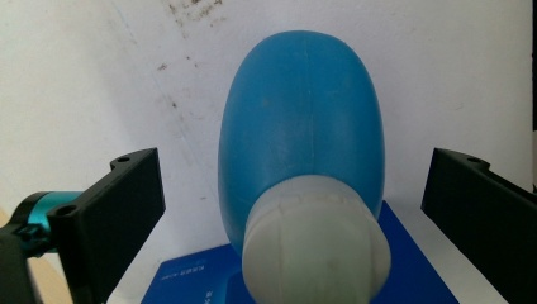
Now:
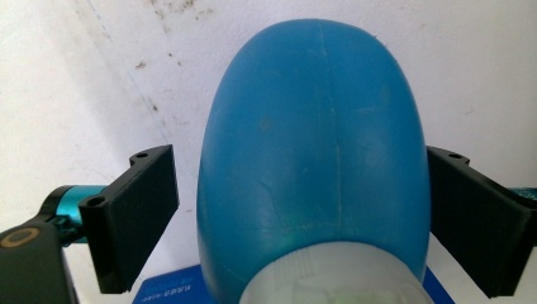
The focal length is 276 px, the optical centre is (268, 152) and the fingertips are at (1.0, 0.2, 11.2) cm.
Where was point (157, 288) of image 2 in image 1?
[174, 268]
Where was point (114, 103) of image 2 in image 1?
[139, 101]
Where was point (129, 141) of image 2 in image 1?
[151, 134]
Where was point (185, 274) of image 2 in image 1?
[199, 256]
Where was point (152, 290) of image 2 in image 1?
[170, 270]
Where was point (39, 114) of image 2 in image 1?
[74, 111]
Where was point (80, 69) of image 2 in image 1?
[110, 71]
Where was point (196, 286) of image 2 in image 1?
[209, 265]
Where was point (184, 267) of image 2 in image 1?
[197, 252]
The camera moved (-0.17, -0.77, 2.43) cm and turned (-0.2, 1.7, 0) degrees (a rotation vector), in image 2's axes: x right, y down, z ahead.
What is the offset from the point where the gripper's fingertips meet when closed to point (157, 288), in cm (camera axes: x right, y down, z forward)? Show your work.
In image 1: (174, 268)
Lens distortion: small
With the camera's turn undone = (174, 268) rotated by (0.2, -1.7, 0) degrees = (165, 268)
Parallax in y = 268 - 288 = -20 px
Pixels from centre = 268 - 152 = 116 px
Depth = (focal length * move down - pixels from centre * move ahead) / parallax = (276 * (-0.77) - 116 * 2.43) / (-20) = (-212.52 - 281.88) / (-20) = -494.4 / (-20) = 24.7 cm
Right of the camera = (x - centre x) * depth / focal length = (157 - 268) * 24.7 / 276 = -9.9 cm
Down from the camera = (y - centre y) * depth / focal length = (288 - 152) * 24.7 / 276 = 12.2 cm
From the fingertips = (right, down, depth) - fingertips = (-9.9, 12.2, 24.7) - (1.0, 0.2, 11.2) = (-10.9, 12.0, 13.5) cm
Between the fingers? no
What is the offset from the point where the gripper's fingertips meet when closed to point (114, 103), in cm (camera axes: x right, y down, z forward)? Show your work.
In image 1: (139, 101)
Lens distortion: small
With the camera's turn undone = (139, 101) rotated by (0.2, -1.7, 0) degrees = (129, 99)
Parallax in x = 129 - 114 = 15 px
Pixels from centre = 129 - 268 = -139 px
Depth = (focal length * move right - pixels from centre * move ahead) / parallax = (276 * (-0.17) - (-139) * 2.43) / 15 = (-46.92 - (-337.77)) / 15 = 290.85 / 15 = 19.4 cm
Right of the camera = (x - centre x) * depth / focal length = (114 - 268) * 19.4 / 276 = -10.8 cm
Down from the camera = (y - centre y) * depth / focal length = (103 - 152) * 19.4 / 276 = -3.4 cm
From the fingertips = (right, down, depth) - fingertips = (-10.8, -3.4, 19.4) - (1.0, 0.2, 11.2) = (-11.8, -3.6, 8.2) cm
Between the fingers? no
